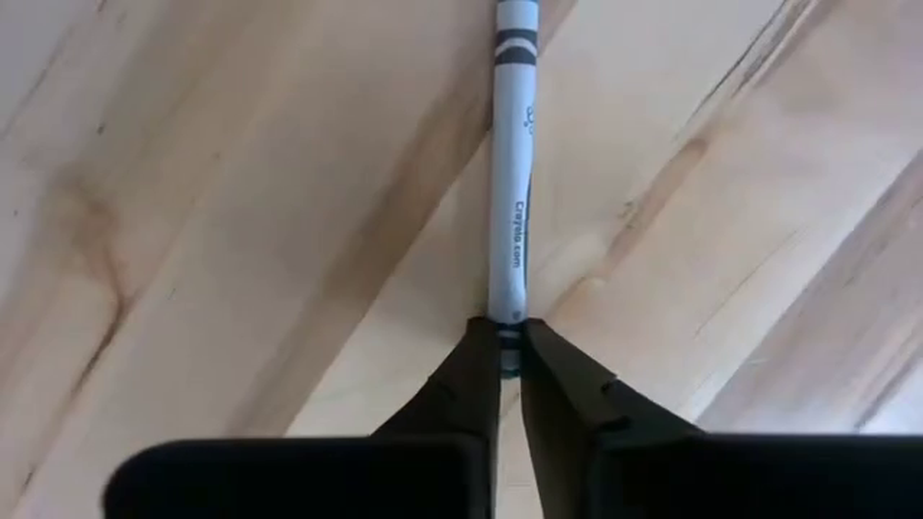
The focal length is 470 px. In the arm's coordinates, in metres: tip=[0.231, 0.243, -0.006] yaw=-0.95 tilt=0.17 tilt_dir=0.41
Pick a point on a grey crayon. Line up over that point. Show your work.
Grey crayon: at (514, 188)
Where the gripper would land: (515, 332)
Offset right in the picture ≈ -0.001 m
Offset up in the picture ≈ 0.035 m
Picture right, in the arm's axes = (cos(yaw), sin(yaw)) = (cos(-0.95), sin(-0.95)) = (0.582, -0.813)
Picture up, in the arm's axes = (-sin(yaw), cos(yaw)) = (0.813, 0.582)
Move = offset right * picture right + offset up * picture up = -0.001 * (0.582, -0.813) + 0.035 * (0.813, 0.582) = (0.028, 0.021) m
New position = tip + move = (0.231, 0.243) + (0.028, 0.021) = (0.259, 0.264) m
Distance to move = sqrt(0.028^2 + 0.021^2) = 0.035 m
Lined up already (within 0.02 m)? 0.035 >= 0.02, so no
